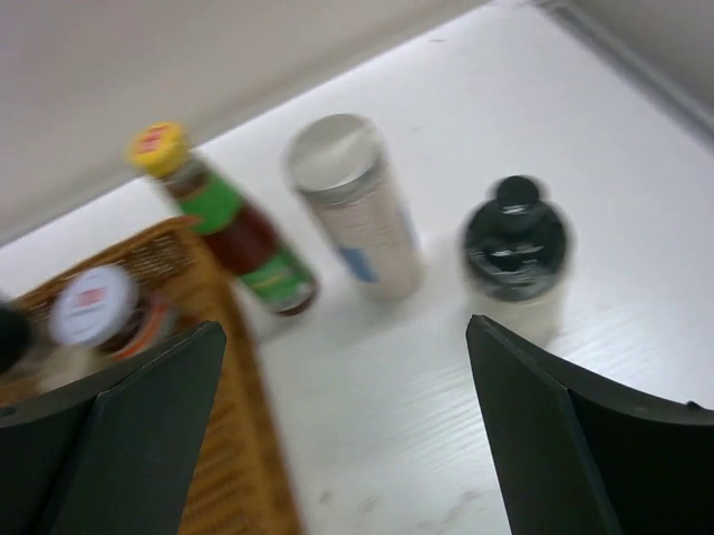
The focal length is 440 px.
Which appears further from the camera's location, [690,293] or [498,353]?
[690,293]

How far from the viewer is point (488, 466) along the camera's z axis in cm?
28.3

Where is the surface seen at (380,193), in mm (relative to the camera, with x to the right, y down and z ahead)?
(13, -46, 257)

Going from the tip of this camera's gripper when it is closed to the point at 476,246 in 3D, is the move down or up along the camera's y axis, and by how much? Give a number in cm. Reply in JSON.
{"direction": "up", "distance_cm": 3.2}

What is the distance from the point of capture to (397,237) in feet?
0.974

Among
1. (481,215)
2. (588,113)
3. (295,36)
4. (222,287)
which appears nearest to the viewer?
(481,215)

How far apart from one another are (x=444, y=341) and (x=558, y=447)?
0.253 meters

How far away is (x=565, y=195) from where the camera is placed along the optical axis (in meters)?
0.361

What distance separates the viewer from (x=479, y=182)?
39.2 cm

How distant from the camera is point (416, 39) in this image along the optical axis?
515mm

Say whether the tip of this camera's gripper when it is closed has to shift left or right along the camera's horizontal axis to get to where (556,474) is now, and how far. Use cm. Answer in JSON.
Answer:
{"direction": "right", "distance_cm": 4.3}

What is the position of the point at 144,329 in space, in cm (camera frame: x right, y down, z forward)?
(-16.0, 4.3, 32.6)

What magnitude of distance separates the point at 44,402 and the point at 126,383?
14 millimetres

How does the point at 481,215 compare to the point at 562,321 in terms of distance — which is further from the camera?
the point at 562,321

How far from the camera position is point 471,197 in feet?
1.267

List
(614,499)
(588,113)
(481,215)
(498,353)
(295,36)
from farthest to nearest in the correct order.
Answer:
(295,36) → (588,113) → (481,215) → (498,353) → (614,499)

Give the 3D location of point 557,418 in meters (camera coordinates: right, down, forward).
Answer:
(0.037, 0.028, 0.082)

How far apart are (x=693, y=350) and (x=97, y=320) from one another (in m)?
0.401

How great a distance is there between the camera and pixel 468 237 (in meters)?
0.240

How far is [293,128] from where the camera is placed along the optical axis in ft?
1.646

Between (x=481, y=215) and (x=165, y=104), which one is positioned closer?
(x=481, y=215)

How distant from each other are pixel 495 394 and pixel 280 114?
0.477 meters

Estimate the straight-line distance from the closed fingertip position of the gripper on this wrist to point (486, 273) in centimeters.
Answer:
11.1

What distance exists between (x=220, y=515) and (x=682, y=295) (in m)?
0.358

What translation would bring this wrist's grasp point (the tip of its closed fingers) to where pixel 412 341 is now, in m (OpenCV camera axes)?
(0.046, 0.035, 0.190)

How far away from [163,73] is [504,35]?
1.246ft

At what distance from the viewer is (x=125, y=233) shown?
0.501 meters
